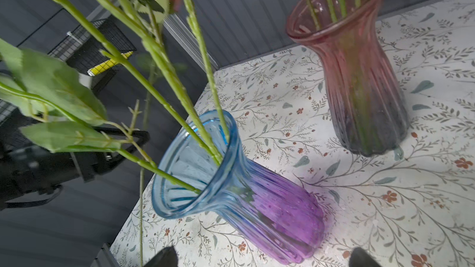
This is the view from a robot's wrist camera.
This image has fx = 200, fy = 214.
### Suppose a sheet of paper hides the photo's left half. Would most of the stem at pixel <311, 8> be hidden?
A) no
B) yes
A) no

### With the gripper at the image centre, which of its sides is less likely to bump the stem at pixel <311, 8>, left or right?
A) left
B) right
A) left

